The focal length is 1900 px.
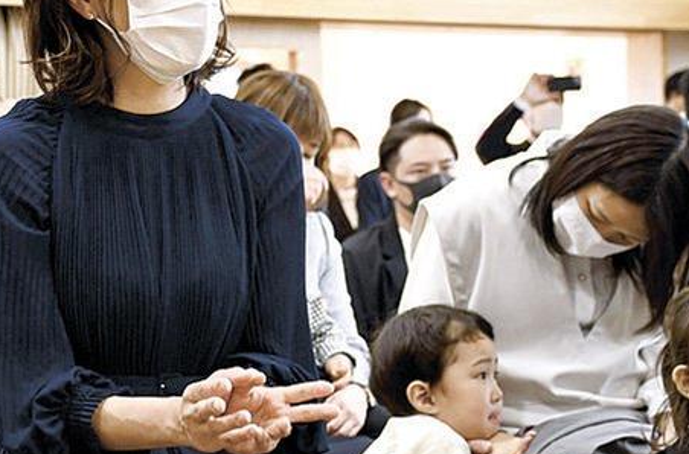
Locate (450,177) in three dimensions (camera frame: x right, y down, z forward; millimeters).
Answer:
(356, -166, 6411)

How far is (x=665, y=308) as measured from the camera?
143 inches

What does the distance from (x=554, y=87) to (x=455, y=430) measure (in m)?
1.85

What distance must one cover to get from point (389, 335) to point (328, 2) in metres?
7.62

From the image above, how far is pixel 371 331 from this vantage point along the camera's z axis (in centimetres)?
578

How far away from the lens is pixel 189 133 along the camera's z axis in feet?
8.76

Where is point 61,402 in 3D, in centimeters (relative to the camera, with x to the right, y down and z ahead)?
(-37, 23, 247)

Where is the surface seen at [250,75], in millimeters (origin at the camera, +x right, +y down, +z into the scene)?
(-285, -459, 5774)

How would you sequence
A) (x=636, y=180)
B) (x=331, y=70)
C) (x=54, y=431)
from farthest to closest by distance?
(x=331, y=70), (x=636, y=180), (x=54, y=431)

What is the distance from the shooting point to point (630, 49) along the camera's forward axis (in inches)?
483

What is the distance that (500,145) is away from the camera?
5.04 meters

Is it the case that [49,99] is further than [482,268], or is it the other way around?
[482,268]

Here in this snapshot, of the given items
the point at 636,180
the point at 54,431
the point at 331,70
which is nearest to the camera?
the point at 54,431

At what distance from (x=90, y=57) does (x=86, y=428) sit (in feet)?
1.77

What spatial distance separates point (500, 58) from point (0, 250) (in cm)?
1118

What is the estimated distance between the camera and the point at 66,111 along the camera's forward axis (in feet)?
8.72

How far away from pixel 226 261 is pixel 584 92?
33.2 ft

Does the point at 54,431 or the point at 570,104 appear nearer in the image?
the point at 54,431

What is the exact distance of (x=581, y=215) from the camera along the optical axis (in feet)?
12.0

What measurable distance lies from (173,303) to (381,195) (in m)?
4.64

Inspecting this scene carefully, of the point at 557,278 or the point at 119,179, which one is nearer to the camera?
the point at 119,179

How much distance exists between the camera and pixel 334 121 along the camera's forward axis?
11.9 metres

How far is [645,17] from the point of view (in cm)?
1219
